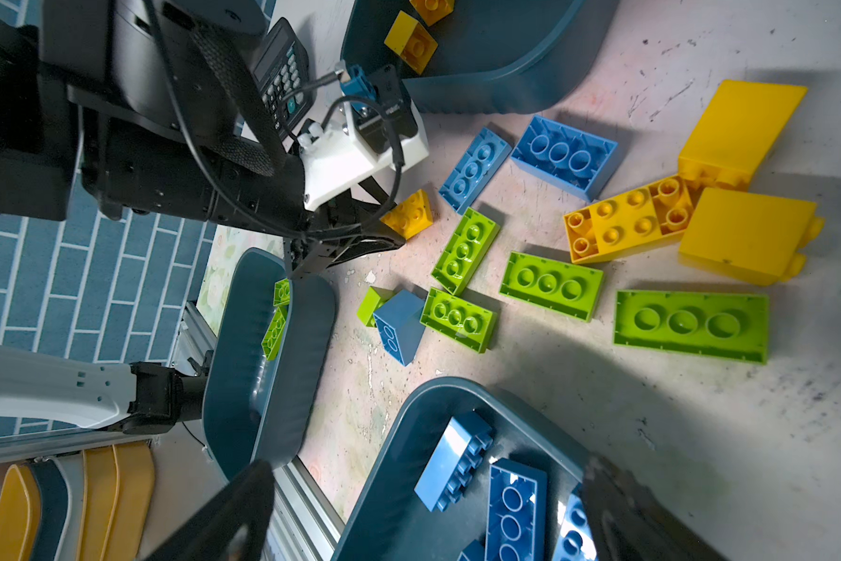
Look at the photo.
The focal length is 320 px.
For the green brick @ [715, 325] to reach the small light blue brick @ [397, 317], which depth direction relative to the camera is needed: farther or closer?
Farther.
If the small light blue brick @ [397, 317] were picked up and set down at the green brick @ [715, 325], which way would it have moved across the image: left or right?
Right.
